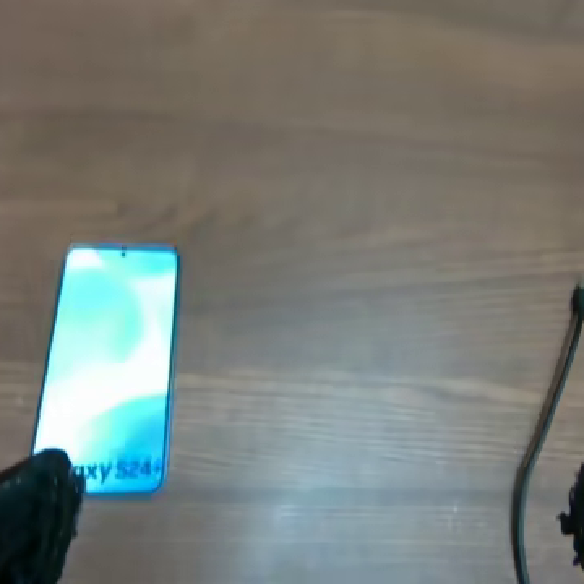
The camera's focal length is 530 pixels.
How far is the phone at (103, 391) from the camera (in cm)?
34.3
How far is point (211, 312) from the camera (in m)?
0.360
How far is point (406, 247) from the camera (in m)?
0.408
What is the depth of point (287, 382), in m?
0.348
